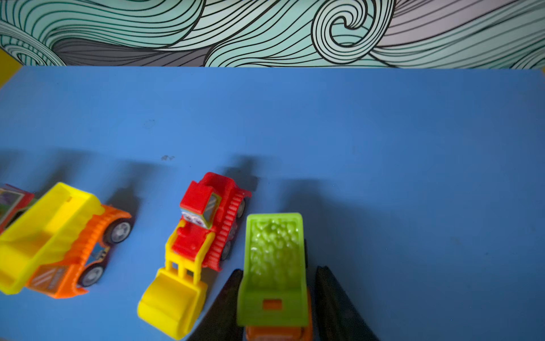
the red bulldozer side relative to gripper (left/right): left
the yellow dump truck near [53, 239] side relative to gripper (left/right): left
Vertical direction from the tool axis to the yellow dump truck near [53, 239] in wrist view: up
the green-bed truck near [274, 260] position wrt fingertips: left 0.2 cm, up 2.1 cm, back 0.8 cm
Wrist camera up/down from the gripper axis toward the red bulldozer: up
the red bulldozer forward separation from the fingertips along the gripper's axis: 1.0 cm
